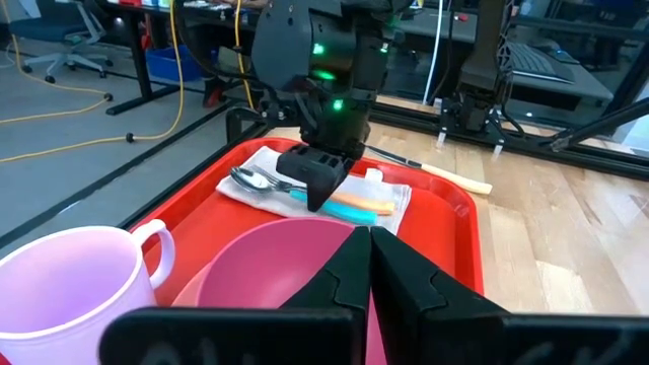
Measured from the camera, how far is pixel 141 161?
2102 millimetres

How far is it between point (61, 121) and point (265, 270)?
297.1 centimetres

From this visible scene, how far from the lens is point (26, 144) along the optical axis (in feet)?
7.026

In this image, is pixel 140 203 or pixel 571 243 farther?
pixel 140 203

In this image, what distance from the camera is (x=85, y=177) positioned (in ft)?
6.255

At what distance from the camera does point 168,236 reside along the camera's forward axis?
0.280 meters

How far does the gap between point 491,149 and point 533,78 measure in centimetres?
37.3

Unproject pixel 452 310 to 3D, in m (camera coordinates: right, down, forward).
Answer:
(0.022, 0.022, 0.057)

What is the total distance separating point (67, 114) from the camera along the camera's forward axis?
2.543 m

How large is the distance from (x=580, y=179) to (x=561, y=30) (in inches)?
142.30

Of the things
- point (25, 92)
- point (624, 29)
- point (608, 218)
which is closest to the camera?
point (608, 218)

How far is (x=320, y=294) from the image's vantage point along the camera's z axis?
0.063m

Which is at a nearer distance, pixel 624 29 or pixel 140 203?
pixel 140 203

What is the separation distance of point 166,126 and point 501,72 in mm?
2519

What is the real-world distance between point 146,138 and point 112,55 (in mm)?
2033

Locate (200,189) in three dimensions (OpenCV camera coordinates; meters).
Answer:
(-0.164, 0.004, 0.422)

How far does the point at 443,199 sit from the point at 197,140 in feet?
7.406

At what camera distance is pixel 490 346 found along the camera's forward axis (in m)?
0.036

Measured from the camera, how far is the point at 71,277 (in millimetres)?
237

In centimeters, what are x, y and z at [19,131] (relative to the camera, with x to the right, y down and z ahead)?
(-214.6, -38.1, 226.5)

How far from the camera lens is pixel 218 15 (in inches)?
75.33

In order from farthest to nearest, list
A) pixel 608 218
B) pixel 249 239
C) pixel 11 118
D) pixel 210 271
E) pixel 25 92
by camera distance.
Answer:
pixel 25 92, pixel 11 118, pixel 608 218, pixel 249 239, pixel 210 271

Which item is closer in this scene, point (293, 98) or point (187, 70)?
point (293, 98)
